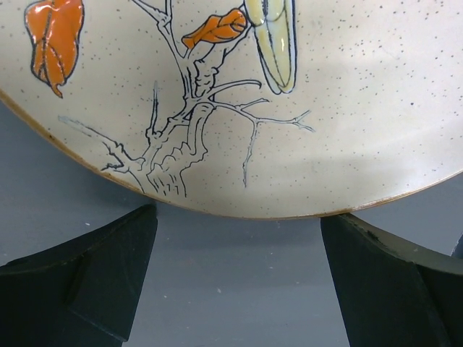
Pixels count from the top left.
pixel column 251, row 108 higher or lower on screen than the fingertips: Higher
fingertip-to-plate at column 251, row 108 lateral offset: Right: 0.2 in
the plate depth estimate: 4.0 in
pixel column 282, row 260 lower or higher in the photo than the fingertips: Lower
